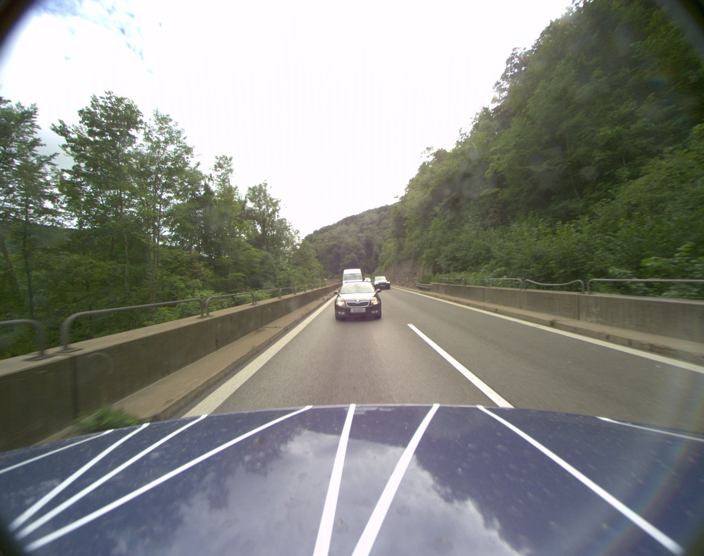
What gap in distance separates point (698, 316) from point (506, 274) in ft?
38.9

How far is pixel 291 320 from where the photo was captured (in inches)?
378

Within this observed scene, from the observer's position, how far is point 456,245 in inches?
952

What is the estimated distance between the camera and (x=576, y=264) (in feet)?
34.2

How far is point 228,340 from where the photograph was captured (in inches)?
219

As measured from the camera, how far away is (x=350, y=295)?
1105cm

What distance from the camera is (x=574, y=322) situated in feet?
22.5

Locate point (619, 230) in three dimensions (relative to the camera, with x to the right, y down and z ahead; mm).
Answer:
(11102, -2113, 10294)

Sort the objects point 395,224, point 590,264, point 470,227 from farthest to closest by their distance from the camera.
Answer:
point 395,224
point 470,227
point 590,264

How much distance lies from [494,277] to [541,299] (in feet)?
28.2

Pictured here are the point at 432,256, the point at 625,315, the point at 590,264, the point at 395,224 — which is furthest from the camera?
the point at 395,224

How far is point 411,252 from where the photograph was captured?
3372cm

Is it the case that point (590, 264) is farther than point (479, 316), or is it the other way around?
point (590, 264)

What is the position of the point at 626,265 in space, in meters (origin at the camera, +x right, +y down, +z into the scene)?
(9.89, -0.56, 8.94)

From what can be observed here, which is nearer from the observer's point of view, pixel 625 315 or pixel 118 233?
pixel 625 315

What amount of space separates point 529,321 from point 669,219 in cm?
706

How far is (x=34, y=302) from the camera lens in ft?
70.0

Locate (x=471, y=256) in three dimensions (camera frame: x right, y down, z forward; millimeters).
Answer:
(9775, -2008, 20539)

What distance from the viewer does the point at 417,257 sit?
2923cm

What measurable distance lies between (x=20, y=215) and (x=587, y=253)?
36567 millimetres

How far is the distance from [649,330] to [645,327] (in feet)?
0.32

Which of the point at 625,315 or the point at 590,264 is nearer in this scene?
the point at 625,315

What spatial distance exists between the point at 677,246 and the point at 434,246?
19.4 m
